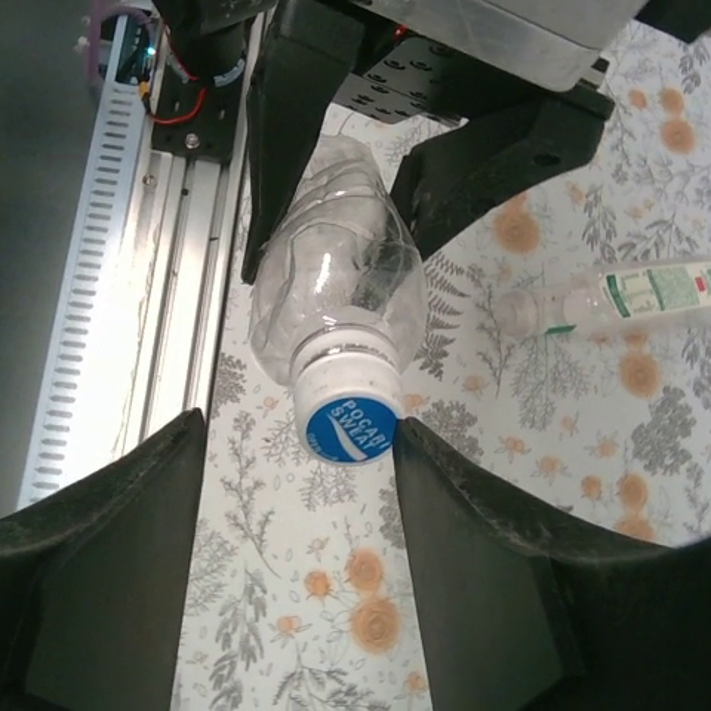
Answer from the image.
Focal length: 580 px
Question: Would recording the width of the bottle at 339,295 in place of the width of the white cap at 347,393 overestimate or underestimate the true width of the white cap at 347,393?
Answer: overestimate

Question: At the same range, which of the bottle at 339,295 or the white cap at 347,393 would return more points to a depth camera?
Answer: the bottle

